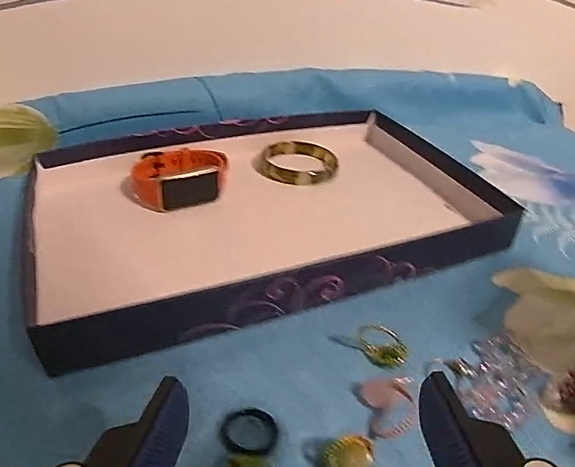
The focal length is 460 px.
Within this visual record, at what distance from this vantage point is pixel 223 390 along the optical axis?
0.615 feet

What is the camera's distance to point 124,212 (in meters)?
0.294

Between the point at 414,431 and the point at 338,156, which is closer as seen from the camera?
the point at 414,431

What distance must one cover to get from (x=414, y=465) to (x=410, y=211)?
0.652 ft

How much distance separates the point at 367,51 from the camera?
488mm

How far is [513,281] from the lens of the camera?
0.868ft

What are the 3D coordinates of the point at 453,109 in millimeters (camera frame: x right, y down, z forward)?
(206, -157, 541)

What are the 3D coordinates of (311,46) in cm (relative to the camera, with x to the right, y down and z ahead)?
(2.4, -19.7, 45.8)

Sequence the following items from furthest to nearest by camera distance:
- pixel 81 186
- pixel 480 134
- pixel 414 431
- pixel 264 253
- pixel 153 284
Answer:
pixel 480 134
pixel 81 186
pixel 264 253
pixel 153 284
pixel 414 431

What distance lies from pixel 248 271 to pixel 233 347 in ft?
0.182

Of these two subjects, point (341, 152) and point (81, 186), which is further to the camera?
point (341, 152)

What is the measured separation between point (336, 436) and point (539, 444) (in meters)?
0.093

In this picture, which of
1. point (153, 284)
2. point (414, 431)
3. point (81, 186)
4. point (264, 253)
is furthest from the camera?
point (81, 186)

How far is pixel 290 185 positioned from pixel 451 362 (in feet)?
0.593

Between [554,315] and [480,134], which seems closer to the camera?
[554,315]

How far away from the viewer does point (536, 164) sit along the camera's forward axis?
0.431 meters

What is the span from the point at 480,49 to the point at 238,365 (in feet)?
1.787

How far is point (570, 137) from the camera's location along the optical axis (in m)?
0.530

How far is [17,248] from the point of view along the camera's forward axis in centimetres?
25.2

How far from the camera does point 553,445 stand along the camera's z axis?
167mm

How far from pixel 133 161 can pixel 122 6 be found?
0.152 meters

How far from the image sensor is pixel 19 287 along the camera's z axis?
0.225m

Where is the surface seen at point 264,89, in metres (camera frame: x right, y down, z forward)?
(-0.023, -0.141, 0.439)
